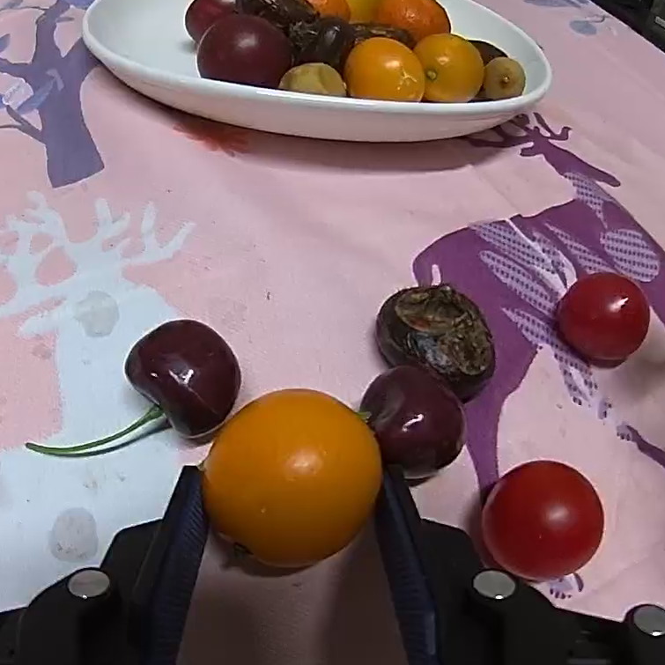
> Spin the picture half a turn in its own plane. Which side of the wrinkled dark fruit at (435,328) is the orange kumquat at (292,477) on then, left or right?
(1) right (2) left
1
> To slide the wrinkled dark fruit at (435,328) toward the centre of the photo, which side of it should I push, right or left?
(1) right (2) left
1
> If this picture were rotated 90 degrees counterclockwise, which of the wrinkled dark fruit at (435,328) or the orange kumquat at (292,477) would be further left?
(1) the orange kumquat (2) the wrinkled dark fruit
2
